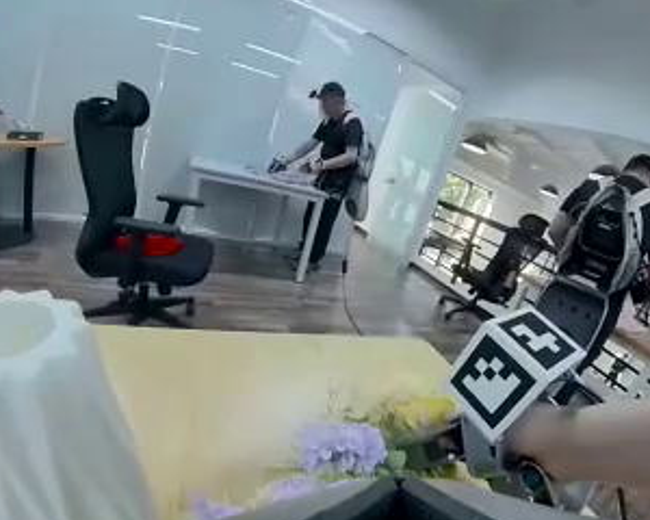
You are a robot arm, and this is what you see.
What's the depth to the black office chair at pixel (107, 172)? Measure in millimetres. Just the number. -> 1374
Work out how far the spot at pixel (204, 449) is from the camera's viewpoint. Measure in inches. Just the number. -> 11.3
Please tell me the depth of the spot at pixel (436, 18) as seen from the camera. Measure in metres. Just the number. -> 3.486
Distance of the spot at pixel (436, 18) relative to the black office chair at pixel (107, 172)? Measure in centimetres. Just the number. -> 397.8
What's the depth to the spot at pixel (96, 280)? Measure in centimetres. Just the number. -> 213.1
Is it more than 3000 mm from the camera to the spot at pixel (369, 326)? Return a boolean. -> False
